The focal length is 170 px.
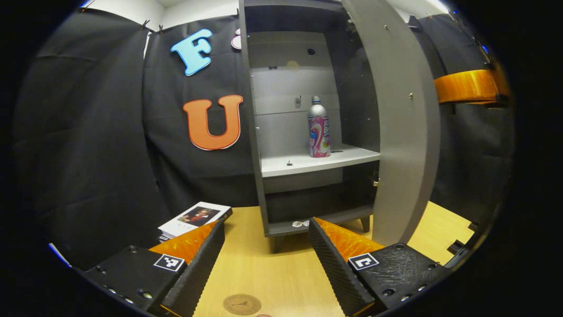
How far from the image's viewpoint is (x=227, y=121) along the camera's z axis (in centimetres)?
76.0

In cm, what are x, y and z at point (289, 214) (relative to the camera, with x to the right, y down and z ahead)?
(2.7, 20.2, 51.4)

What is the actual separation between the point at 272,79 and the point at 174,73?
573 mm

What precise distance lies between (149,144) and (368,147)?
3.231ft

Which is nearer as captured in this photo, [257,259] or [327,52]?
[257,259]

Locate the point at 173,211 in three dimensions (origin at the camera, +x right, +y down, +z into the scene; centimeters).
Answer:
(-61.8, 36.5, 79.7)

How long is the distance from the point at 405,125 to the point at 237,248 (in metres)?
0.644

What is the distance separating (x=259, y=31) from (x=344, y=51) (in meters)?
0.359

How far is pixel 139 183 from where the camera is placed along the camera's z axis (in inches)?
24.25

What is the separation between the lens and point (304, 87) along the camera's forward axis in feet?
1.974

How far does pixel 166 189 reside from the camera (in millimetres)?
767

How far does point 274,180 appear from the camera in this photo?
2.153 feet

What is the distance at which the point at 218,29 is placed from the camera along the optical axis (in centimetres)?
65.7

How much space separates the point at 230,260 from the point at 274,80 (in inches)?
29.21

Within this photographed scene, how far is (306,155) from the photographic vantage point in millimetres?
524

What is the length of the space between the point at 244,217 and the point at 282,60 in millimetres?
786

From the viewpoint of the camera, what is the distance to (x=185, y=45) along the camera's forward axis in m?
0.635

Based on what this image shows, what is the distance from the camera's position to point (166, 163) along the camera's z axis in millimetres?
750

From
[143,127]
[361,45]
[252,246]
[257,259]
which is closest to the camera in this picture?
[361,45]

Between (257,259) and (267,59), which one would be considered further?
(267,59)

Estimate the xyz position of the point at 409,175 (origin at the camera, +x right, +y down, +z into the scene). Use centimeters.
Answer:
(28.4, 4.8, 29.6)

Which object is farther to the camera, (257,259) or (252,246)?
(252,246)

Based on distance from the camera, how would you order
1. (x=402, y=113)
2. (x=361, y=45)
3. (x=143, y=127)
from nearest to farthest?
(x=402, y=113)
(x=361, y=45)
(x=143, y=127)
